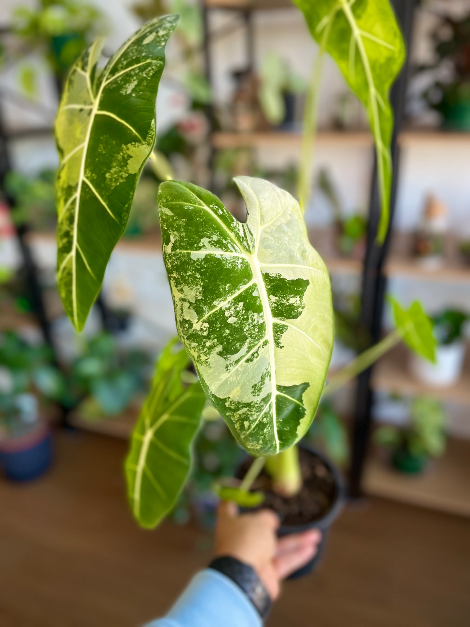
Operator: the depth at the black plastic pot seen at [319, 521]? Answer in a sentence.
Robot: The estimated depth of the black plastic pot seen at [319, 521] from the camera is 0.763 m.
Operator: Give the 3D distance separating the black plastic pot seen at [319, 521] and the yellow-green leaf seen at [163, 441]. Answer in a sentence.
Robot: The real-world distance between the black plastic pot seen at [319, 521] and the yellow-green leaf seen at [163, 441] is approximately 0.282 m.
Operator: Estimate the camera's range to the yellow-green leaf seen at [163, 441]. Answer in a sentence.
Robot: Relative to the camera, the yellow-green leaf seen at [163, 441] sits at a depth of 0.574 m.
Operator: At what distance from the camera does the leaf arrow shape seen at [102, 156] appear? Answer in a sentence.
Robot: Seen from the camera, the leaf arrow shape seen at [102, 156] lies at a depth of 0.451 m.
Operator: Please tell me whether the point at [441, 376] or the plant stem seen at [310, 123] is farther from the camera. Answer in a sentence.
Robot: When the point at [441, 376] and the plant stem seen at [310, 123] are compared by camera distance, the farther is the point at [441, 376].
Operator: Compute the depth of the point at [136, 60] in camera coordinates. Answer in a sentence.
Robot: The camera depth at the point at [136, 60] is 0.446 m.
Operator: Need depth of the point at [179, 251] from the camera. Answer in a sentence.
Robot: In this image, the depth of the point at [179, 251] is roughly 0.417 m.
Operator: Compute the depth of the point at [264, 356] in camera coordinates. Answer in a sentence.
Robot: The point at [264, 356] appears at a camera distance of 0.431 m.
